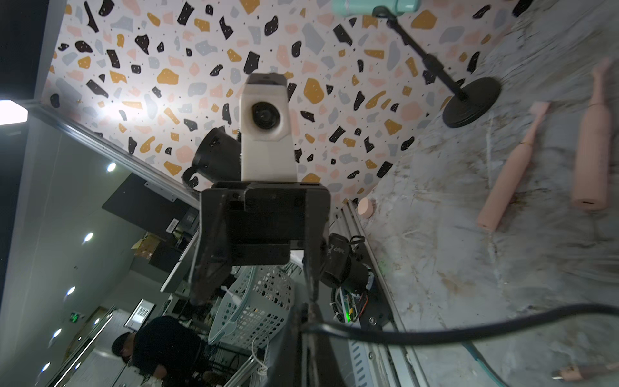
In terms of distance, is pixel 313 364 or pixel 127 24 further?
pixel 127 24

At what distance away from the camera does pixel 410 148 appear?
0.60 m

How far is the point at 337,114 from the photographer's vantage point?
64.9 centimetres

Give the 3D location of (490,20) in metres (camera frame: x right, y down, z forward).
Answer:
(0.477, -0.411, 0.555)

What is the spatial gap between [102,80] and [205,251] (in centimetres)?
77.9

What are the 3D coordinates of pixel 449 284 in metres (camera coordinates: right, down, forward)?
(0.221, 0.131, 0.331)

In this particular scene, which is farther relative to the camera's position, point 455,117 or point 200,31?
point 200,31

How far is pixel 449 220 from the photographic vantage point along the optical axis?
387 millimetres

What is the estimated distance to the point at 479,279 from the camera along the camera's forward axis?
0.986 ft

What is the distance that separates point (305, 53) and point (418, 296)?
0.59 meters

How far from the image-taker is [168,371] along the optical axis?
2.10 meters

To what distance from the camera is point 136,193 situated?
2.558ft

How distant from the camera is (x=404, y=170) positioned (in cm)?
57.3

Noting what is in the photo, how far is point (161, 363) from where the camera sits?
2.09m

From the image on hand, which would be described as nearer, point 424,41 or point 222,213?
point 222,213

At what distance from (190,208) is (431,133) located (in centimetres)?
87.1

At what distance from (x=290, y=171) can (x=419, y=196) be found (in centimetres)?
39.4
